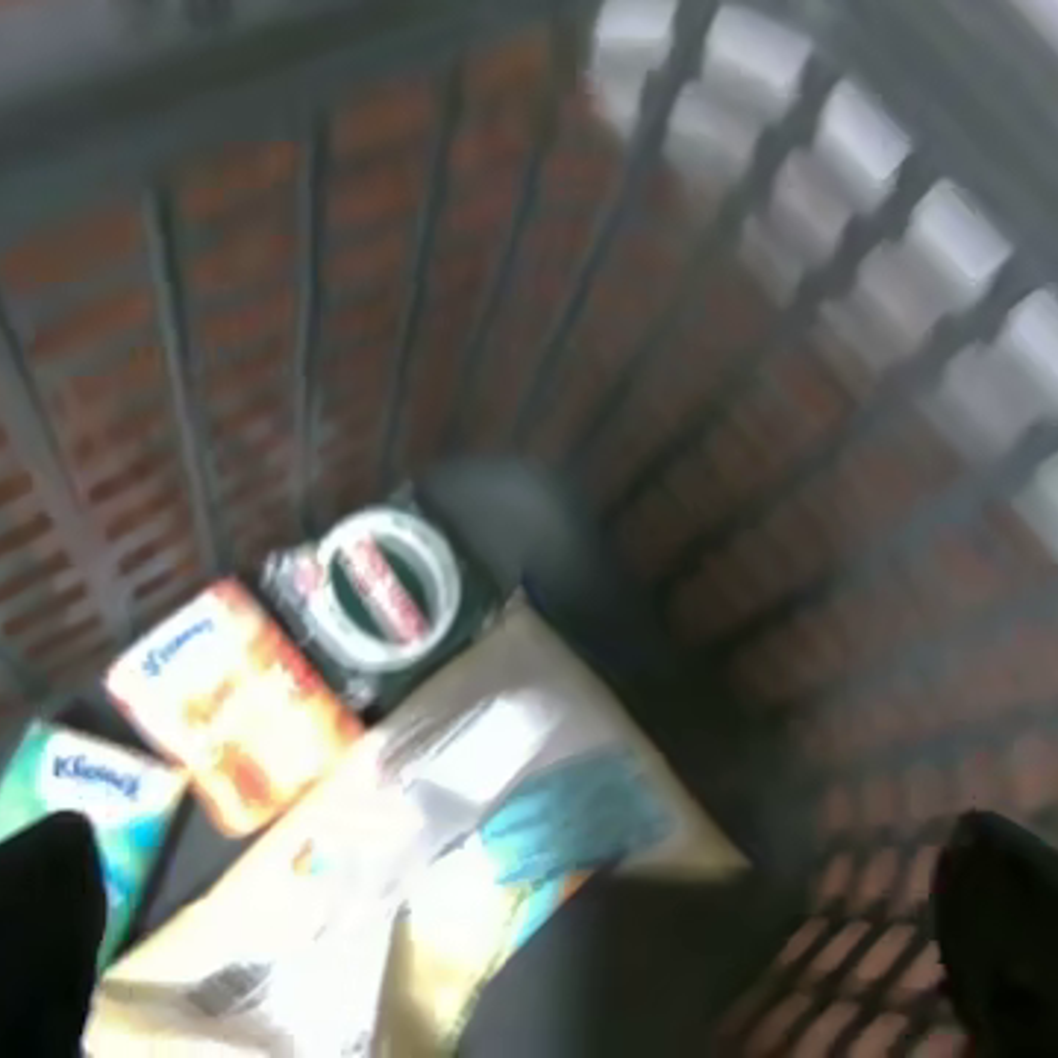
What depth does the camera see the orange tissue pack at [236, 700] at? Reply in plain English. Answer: Somewhere near 33.1 cm.
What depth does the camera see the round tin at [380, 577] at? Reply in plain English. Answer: Somewhere near 37.0 cm.
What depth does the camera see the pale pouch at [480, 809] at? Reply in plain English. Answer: Somewhere near 34.4 cm.
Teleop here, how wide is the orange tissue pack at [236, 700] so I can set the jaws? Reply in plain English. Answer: 7.6 cm or so.
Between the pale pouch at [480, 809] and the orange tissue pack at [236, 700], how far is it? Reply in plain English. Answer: I get 9.5 cm.
